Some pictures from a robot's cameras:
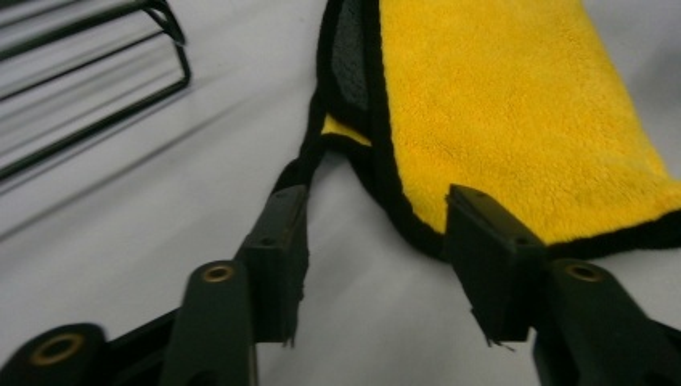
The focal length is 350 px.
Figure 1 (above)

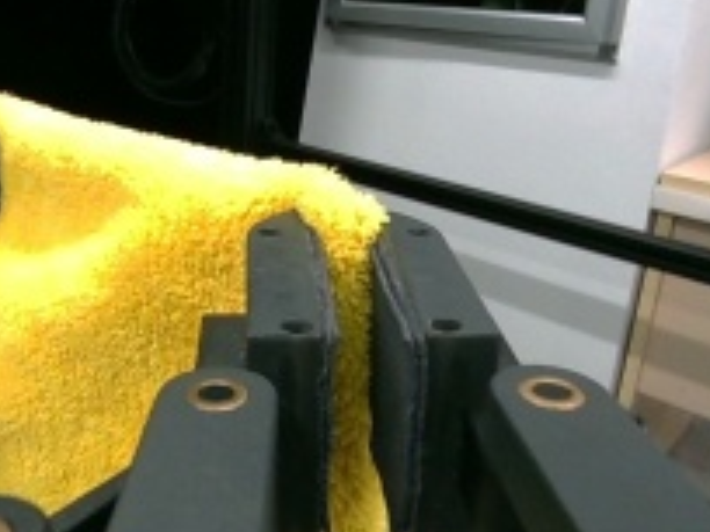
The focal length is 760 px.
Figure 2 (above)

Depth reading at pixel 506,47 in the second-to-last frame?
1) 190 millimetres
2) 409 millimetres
1) 190 millimetres
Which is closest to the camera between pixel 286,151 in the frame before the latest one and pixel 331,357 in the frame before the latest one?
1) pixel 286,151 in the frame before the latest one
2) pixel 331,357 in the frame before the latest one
2) pixel 331,357 in the frame before the latest one
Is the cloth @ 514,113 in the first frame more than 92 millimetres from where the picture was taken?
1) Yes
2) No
1) Yes
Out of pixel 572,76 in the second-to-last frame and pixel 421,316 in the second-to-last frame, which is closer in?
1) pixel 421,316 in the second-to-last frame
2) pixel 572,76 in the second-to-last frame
1) pixel 421,316 in the second-to-last frame
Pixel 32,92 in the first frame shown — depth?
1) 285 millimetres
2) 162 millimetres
2) 162 millimetres
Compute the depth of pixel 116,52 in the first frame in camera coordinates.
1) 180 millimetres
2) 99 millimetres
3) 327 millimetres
1) 180 millimetres
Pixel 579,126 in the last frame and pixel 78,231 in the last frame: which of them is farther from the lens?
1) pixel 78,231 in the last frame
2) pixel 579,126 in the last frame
2) pixel 579,126 in the last frame
